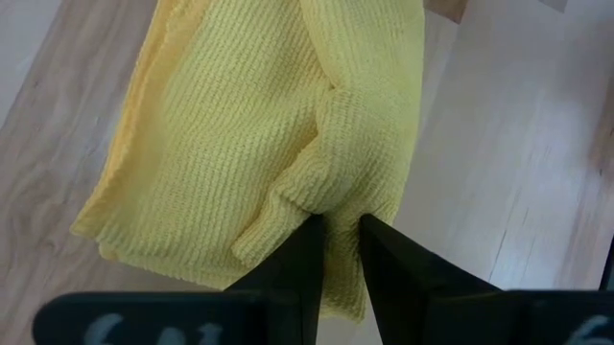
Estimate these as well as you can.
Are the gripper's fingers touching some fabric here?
Yes, the tips of the fingers are against the fabric.
distance camera the spot at <17, 239>
(Unit: centimeters) No need to be exact.
11
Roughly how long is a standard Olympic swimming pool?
50 metres
Determine whether the yellow towel seen at <270, 144> is positioned at a distance of less than 5.2 cm from the camera.
no
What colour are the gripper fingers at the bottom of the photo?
The gripper fingers are black.
For this image, determine the depth of the spot at <191, 104>. (Unit: centimeters) No need to be exact.
10
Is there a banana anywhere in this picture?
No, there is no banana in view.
